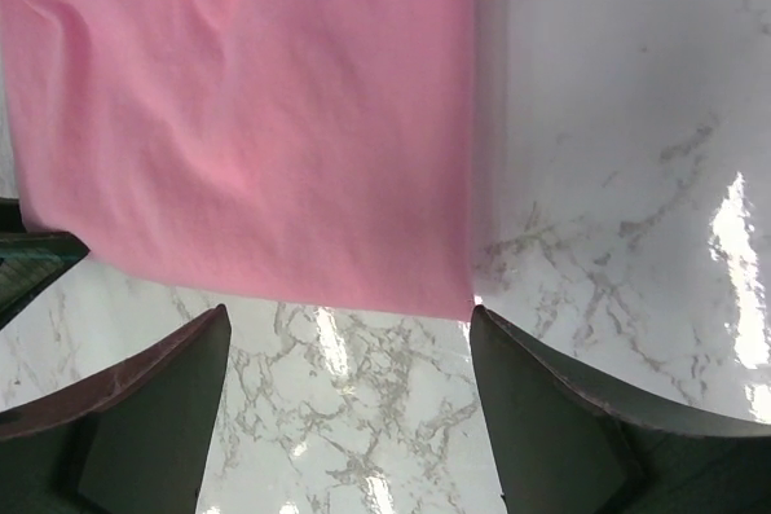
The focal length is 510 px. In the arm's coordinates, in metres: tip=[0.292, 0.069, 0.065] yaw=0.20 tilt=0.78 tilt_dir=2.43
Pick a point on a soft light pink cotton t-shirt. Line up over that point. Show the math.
Soft light pink cotton t-shirt: pixel (241, 113)
Where the gripper would land: (401, 285)
Offset right in the image ≈ -0.065 m
Offset up in the image ≈ 0.059 m
Image right, in the arm's axes = (cos(yaw), sin(yaw)) = (cos(0.20), sin(0.20)) = (0.980, 0.199)
Image up, in the arm's axes = (-sin(yaw), cos(yaw)) = (-0.199, 0.980)
Move = offset right × image right + offset up × image up = -0.065 × (0.980, 0.199) + 0.059 × (-0.199, 0.980) = (-0.075, 0.045) m
Goal = tip + move = (0.292, 0.069) + (-0.075, 0.045) = (0.217, 0.114) m
Length of the move = √((-0.075)² + 0.045²) = 0.087 m
Lined up already (within 0.02 m)? 0.087 ≥ 0.02, so no
